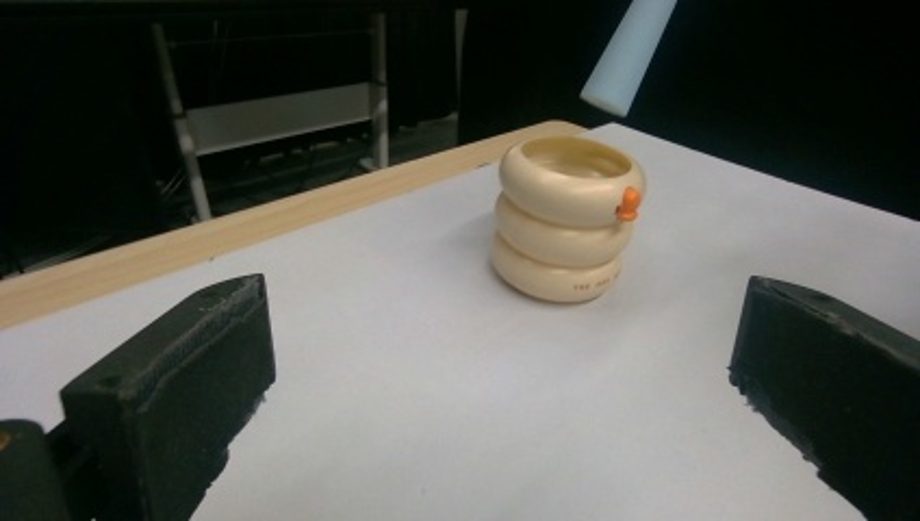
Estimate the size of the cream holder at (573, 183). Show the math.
True size ≈ 12.9 cm
Edge pixels: (535, 297), (584, 139)
Apparent size = sqrt((584 - 535)^2 + (297 - 139)^2) = 165 px
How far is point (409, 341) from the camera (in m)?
0.307
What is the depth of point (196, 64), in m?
1.480
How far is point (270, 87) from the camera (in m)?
1.659
